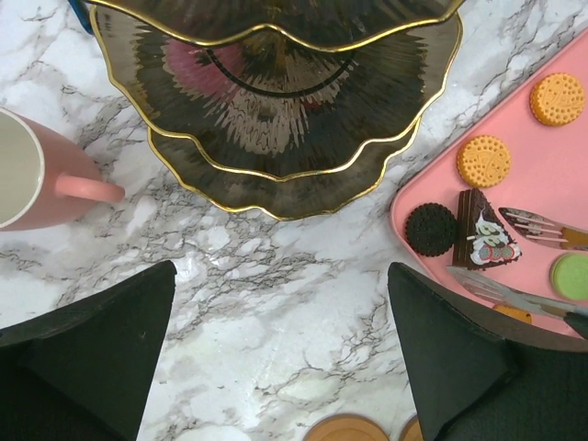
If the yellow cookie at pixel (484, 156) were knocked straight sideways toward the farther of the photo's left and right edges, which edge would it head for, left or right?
left
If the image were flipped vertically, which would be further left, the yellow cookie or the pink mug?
the pink mug
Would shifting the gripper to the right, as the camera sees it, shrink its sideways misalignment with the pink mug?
no
